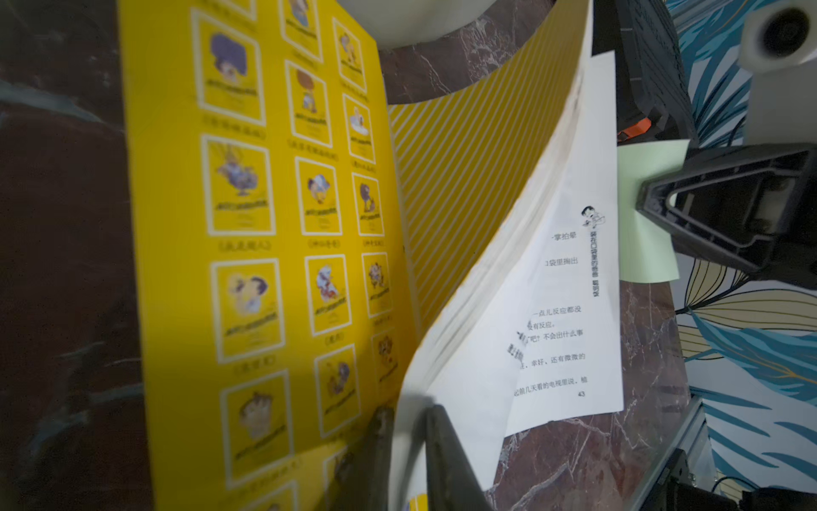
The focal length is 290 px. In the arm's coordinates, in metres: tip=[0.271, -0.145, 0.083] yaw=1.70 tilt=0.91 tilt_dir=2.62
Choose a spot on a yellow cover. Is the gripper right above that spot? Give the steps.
Yellow cover: at (265, 222)
Going straight down, the gripper lands at: (407, 416)
Gap right in the image ≈ -0.050 m
Gap up in the image ≈ 0.052 m
Image right, in the arm's axes = (cos(yaw), sin(yaw)) = (cos(1.70), sin(1.70)) = (-0.129, 0.992)
Image up, in the arm's axes = (-sin(yaw), cos(yaw)) = (-0.992, -0.129)
Move = gap right · image right + gap up · image up = -0.050 · (-0.129, 0.992) + 0.052 · (-0.992, -0.129) = (-0.045, -0.056) m
Target = tip + move = (0.271, -0.145) + (-0.045, -0.056) = (0.226, -0.201) m
Length of the move = √((-0.045)² + (-0.056)²) = 0.072 m
Lined up (within 0.02 m)? 0.072 ≥ 0.02, so no
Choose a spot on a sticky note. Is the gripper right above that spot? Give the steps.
Sticky note: at (650, 239)
Going straight down, the gripper lands at: (407, 416)
Gap right in the image ≈ 0.150 m
Gap up in the image ≈ 0.072 m
Image right, in the arm's axes = (cos(yaw), sin(yaw)) = (cos(1.70), sin(1.70)) = (-0.129, 0.992)
Image up, in the arm's axes = (-sin(yaw), cos(yaw)) = (-0.992, -0.129)
Move = gap right · image right + gap up · image up = 0.150 · (-0.129, 0.992) + 0.072 · (-0.992, -0.129) = (-0.091, 0.140) m
Target = tip + move = (0.271, -0.145) + (-0.091, 0.140) = (0.180, -0.005) m
Length of the move = √((-0.091)² + 0.140²) = 0.167 m
Lined up (within 0.02 m)? 0.167 ≥ 0.02, so no
